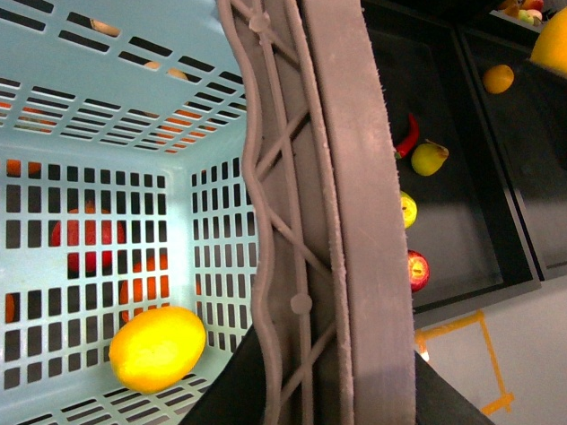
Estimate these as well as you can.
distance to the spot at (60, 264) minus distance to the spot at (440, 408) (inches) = 8.7
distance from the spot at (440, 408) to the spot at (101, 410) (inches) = 10.6
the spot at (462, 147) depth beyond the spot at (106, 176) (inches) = 25.4
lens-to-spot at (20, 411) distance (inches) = 10.0
